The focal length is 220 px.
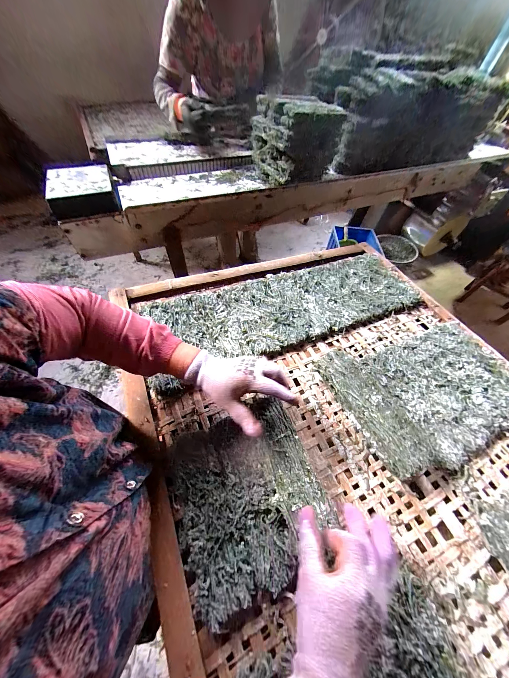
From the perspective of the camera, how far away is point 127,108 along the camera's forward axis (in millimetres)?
1678

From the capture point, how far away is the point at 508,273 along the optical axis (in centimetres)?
175.9

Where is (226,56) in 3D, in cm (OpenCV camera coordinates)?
(-11.1, -112.0, 88.1)

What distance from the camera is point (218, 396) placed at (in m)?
0.31

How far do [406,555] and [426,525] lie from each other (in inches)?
2.05

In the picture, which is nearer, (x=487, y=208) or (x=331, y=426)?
(x=331, y=426)

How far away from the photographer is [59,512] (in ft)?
0.61

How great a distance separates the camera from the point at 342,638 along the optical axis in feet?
0.62

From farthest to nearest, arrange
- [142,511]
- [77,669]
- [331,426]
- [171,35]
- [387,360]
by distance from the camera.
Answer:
[171,35]
[387,360]
[331,426]
[142,511]
[77,669]

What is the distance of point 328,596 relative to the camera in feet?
0.68

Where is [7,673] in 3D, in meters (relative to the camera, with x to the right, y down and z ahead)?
(-0.138, 0.187, 0.124)

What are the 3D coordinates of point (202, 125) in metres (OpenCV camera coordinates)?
(-0.198, -0.808, 0.841)

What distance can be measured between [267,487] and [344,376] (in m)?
0.22

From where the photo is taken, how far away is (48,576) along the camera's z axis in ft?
0.48

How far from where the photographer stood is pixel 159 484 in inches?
13.13

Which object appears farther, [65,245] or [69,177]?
[65,245]

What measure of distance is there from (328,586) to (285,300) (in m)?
0.48

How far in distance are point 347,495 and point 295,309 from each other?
36.6 centimetres

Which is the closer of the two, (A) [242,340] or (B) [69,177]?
(A) [242,340]

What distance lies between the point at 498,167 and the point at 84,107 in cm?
306.5

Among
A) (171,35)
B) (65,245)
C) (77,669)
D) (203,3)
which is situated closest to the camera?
(77,669)

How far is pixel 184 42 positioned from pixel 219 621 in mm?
1631

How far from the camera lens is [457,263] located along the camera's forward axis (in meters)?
2.04
